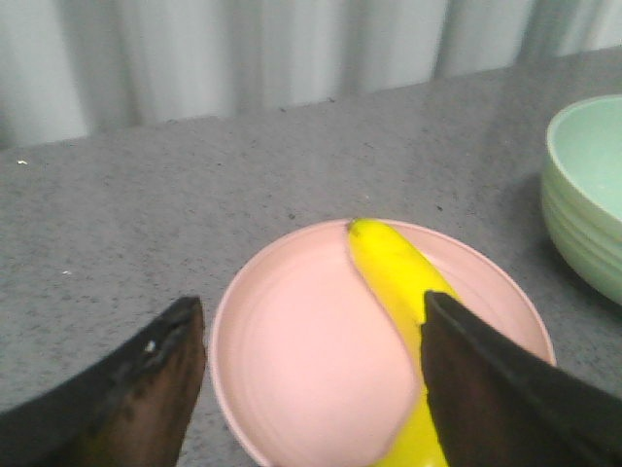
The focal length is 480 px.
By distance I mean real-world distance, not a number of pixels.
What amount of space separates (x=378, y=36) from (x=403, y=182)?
0.699ft

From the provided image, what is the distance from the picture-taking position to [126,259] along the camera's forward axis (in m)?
0.368

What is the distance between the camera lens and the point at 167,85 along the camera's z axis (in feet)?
1.719

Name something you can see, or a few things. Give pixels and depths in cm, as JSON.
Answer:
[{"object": "banana", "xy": [393, 276], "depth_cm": 30.4}, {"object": "pink plate", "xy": [302, 350], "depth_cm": 30.4}]

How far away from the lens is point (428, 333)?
0.107 metres

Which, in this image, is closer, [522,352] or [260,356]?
[522,352]

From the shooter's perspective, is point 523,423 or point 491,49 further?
point 491,49

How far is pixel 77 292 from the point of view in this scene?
34.2cm

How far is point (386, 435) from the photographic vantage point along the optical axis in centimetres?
26.2

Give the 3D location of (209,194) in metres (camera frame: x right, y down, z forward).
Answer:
(-0.092, -0.018, 0.432)

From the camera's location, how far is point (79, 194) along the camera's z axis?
42.8 cm

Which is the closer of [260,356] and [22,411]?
[22,411]

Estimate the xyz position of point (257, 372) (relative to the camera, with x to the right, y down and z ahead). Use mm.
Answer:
(-32, 93, 284)

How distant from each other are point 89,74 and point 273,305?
324 mm

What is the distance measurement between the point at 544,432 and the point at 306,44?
533 mm

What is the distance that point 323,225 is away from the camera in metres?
0.361

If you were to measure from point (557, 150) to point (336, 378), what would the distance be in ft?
0.726

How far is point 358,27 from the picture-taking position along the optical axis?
551mm
